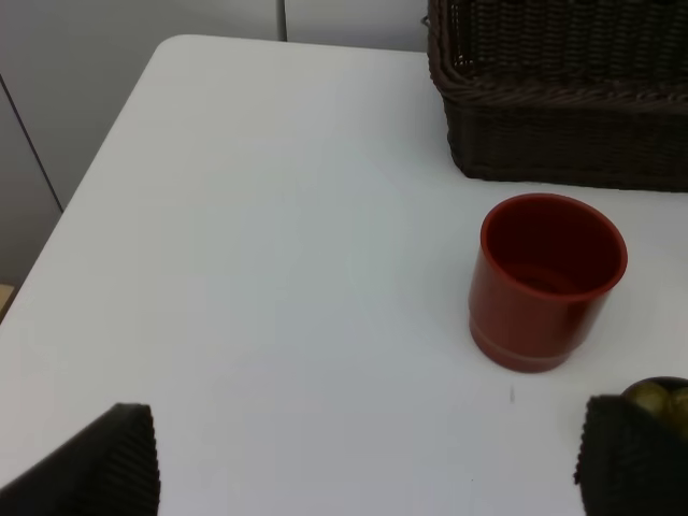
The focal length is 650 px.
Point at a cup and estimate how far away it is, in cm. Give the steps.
Position in the image: (553, 257)
Edge pixels: (488, 356), (580, 202)
Size in the image = sqrt((580 - 488)**2 + (356 - 202)**2) = 179 px
Physical size ~ 10.9 cm
Distance from the camera = focal length * physical size / size in the image = 650 * 10.9 / 179 = 39.6 cm
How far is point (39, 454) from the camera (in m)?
0.37
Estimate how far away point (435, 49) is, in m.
0.47
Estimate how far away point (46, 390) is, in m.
0.39
